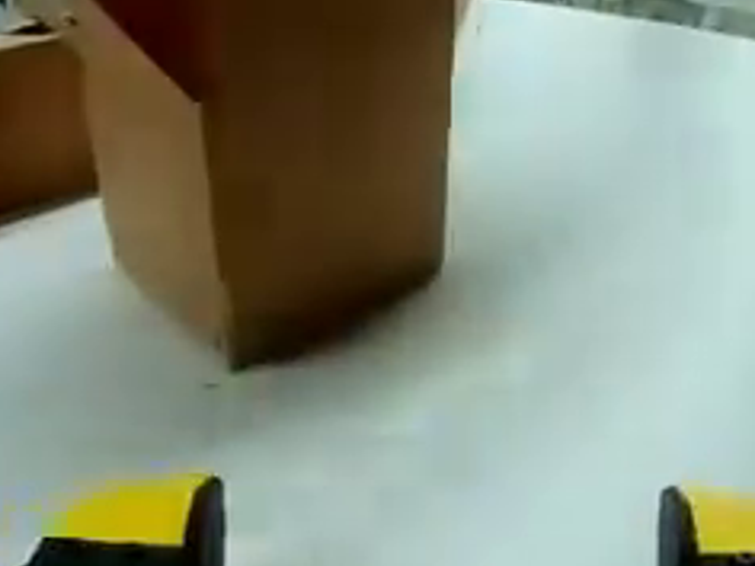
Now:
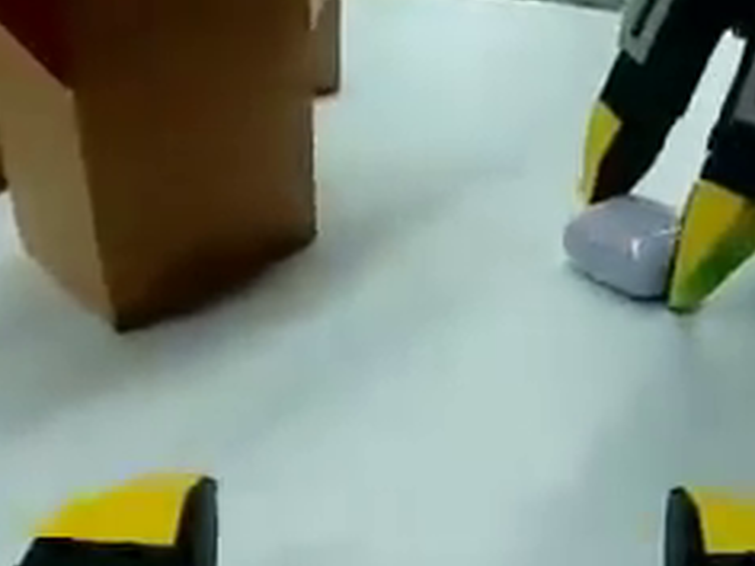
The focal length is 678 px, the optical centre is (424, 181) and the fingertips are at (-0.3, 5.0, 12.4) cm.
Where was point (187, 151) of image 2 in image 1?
[322, 172]
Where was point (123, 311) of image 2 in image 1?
[242, 339]
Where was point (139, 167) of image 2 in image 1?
[269, 187]
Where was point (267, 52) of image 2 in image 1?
[412, 66]
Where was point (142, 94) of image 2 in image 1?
[276, 108]
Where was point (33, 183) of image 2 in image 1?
[132, 194]
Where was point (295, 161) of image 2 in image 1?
[434, 183]
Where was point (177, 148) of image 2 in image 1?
[311, 168]
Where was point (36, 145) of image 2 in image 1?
[141, 155]
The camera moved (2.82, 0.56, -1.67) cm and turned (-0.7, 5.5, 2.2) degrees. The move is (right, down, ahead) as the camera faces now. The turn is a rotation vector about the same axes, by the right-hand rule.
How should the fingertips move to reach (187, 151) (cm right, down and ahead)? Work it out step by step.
In image 1: (322, 172)
Lens distortion: too large to triangulate
Depth by eye: about 21.3 cm
Right of the camera: about -7.8 cm
Down from the camera: about -1.0 cm
From the fingertips = (right, down, depth) - fingertips = (-7.8, -1.0, 21.3) - (-0.3, 5.0, 12.4) = (-7.5, -6.0, 8.9) cm
Between the fingers? no
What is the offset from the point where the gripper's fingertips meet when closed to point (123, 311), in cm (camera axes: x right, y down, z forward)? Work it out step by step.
In image 1: (242, 339)
Lens distortion: too large to triangulate
Depth by eye: about 20.6 cm
Right of the camera: about -10.0 cm
Down from the camera: about 4.3 cm
From the fingertips = (right, down, depth) - fingertips = (-10.0, 4.3, 20.6) - (-0.3, 5.0, 12.4) = (-9.7, -0.7, 8.2) cm
Between the fingers? no
